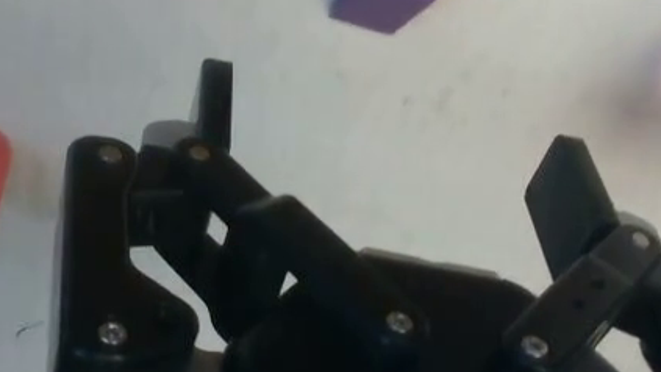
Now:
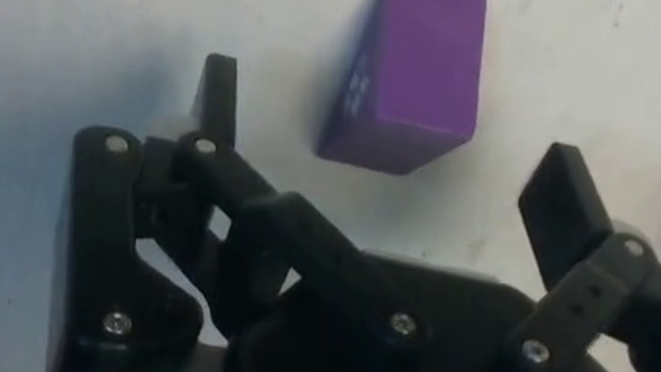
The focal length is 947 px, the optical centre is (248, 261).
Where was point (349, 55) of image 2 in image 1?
out of view
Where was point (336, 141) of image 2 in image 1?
[345, 4]
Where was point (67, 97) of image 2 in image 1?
out of view
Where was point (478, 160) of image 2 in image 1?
[447, 25]
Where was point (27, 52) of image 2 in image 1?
out of view
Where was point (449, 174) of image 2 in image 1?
[426, 35]
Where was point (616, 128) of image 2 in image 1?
[547, 4]
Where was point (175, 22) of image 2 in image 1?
out of view
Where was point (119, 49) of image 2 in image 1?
out of view
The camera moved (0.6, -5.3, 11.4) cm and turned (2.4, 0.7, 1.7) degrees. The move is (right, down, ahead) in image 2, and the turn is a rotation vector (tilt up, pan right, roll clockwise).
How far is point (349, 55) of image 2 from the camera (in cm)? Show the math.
Same point in image 1: out of view, so can't triangulate
Depth by eye ≈ 26.1 cm
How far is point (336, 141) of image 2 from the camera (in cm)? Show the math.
Same point in image 1: (345, 4)
Lens distortion: small
Without the rotation = (345, 4) rotated by (-2.4, -0.7, -1.7) degrees = (325, 44)
Disparity in y = 44 − 141 = -97 px
Pixels from centre = 44 − 261 = -217 px
Depth = (focal length × move down − pixels from centre × move ahead) / disparity = (947 × (-5.3) − (-217) × 11.4) / (-97) = (-5019.1 − (-2473.8)) / (-97) = -2545.3 / (-97) = 26.2 cm
